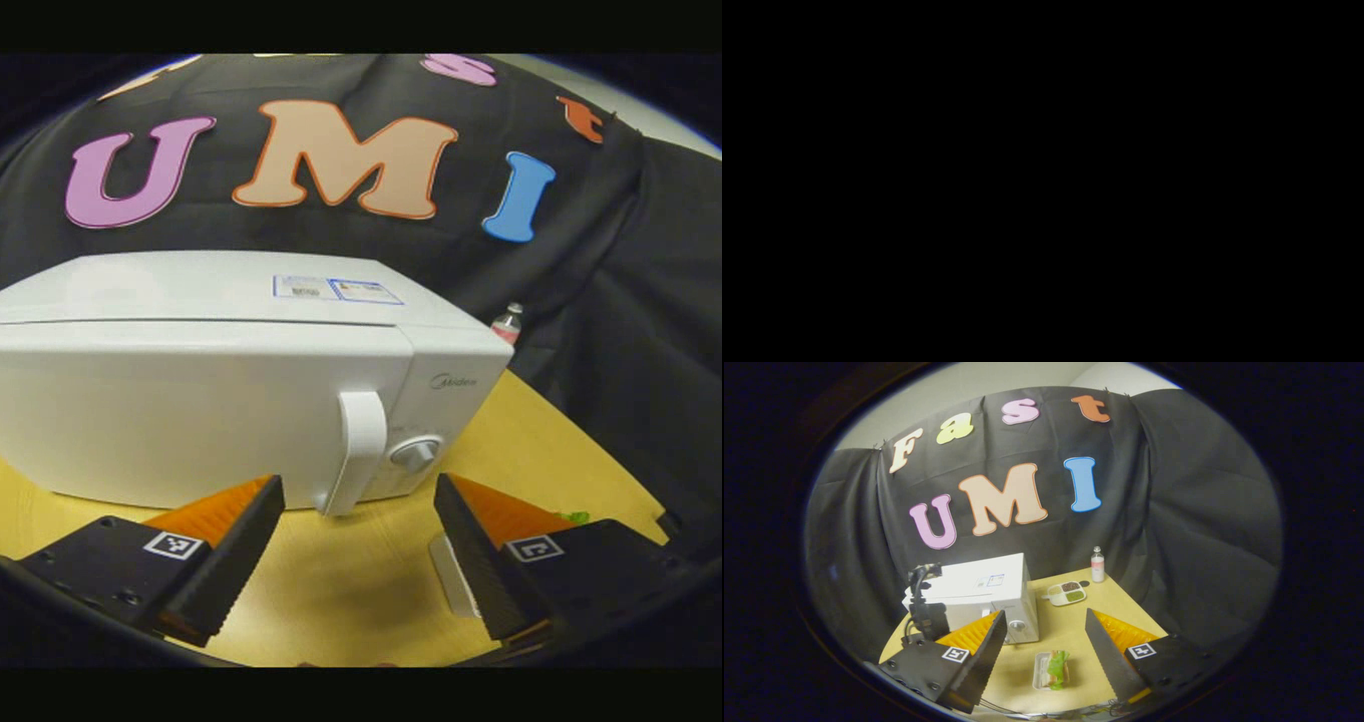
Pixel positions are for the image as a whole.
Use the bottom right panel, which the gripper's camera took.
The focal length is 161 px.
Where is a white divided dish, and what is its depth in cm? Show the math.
Pixel: (1065, 593)
Edge pixels: (1047, 598), (1083, 589)
Span in the image = sqrt((1083 - 1047)^2 + (598 - 589)^2) = 37 px
True span ≈ 16.2 cm
Depth = focal length * true span / span in the image = 161 * 16.2 / 37 = 70.5 cm
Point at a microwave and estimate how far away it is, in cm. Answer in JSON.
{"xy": [994, 589], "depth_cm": 39.9}
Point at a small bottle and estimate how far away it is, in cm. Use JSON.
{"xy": [1096, 565], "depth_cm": 68.7}
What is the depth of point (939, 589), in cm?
42.1
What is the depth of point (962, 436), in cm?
53.1
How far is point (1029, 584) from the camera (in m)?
0.566
